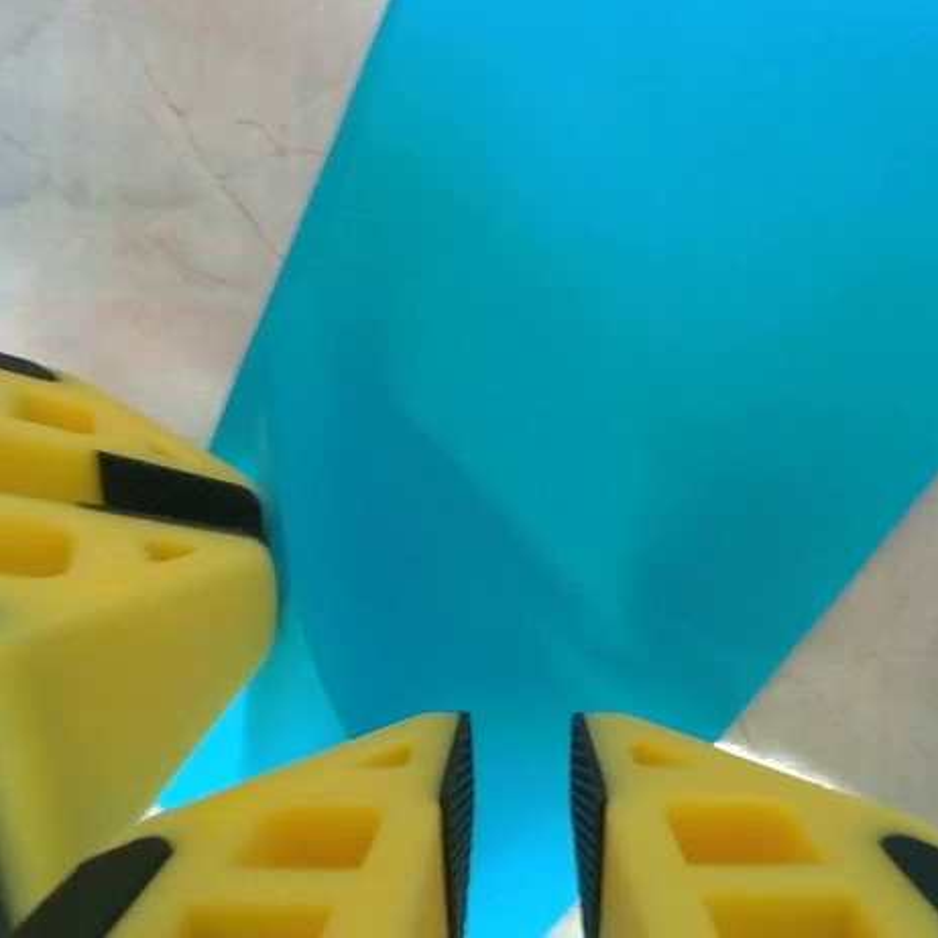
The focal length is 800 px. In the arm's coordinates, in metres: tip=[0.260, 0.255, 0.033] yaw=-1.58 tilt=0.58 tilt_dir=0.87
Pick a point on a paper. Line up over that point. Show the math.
Paper: pixel (723, 267)
Where the gripper would land: (596, 682)
Error right in the image ~ 0.018 m
Error up in the image ~ 0.056 m
Image right, in the arm's axes = (cos(yaw), sin(yaw)) = (cos(-1.58), sin(-1.58)) = (-0.009, -1.000)
Image up, in the arm's axes = (-sin(yaw), cos(yaw)) = (1.000, -0.009)
Move = error right * image right + error up * image up = 0.018 * (-0.009, -1.000) + 0.056 * (1.000, -0.009) = (0.056, -0.019) m
Goal = tip + move = (0.260, 0.255) + (0.056, -0.019) = (0.316, 0.236) m
Distance to move = sqrt(0.056**2 + (-0.019)**2) = 0.059 m
Lined up before moving (within 0.02 m)? 0.059 >= 0.02, so no
